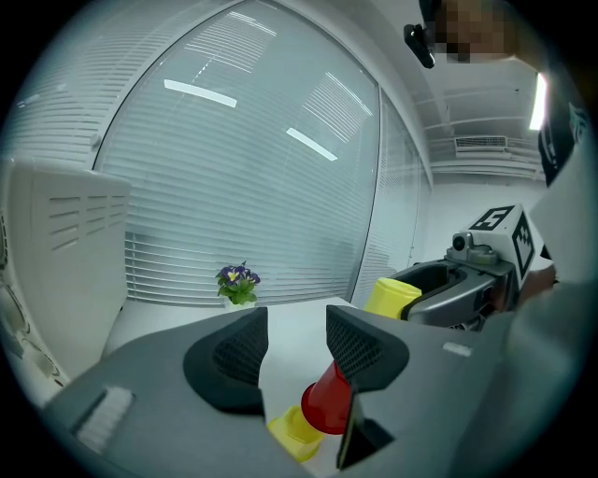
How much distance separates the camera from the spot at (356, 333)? 62 mm
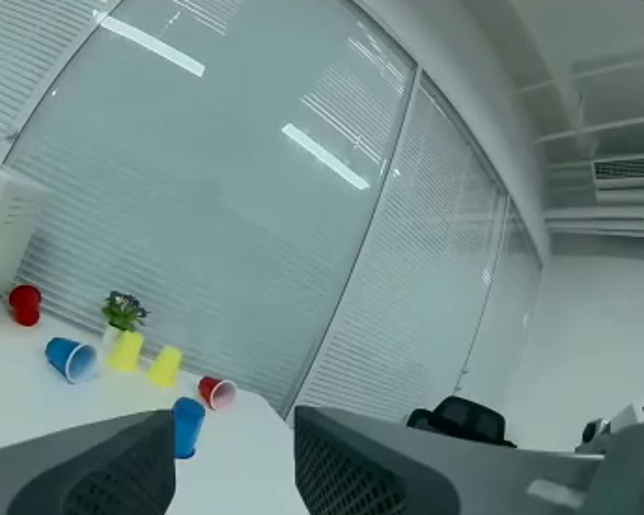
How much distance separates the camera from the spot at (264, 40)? 795 mm
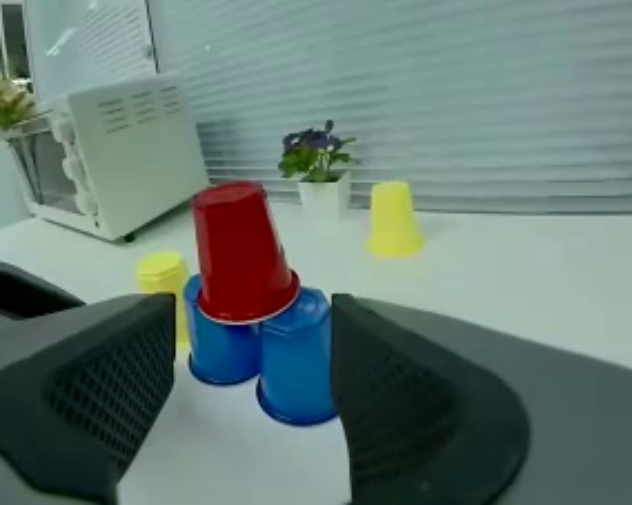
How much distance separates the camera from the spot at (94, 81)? 829 mm
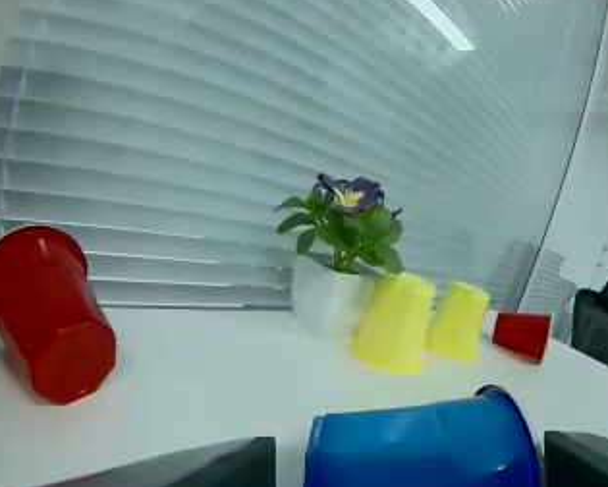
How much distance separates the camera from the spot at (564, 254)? 752 mm
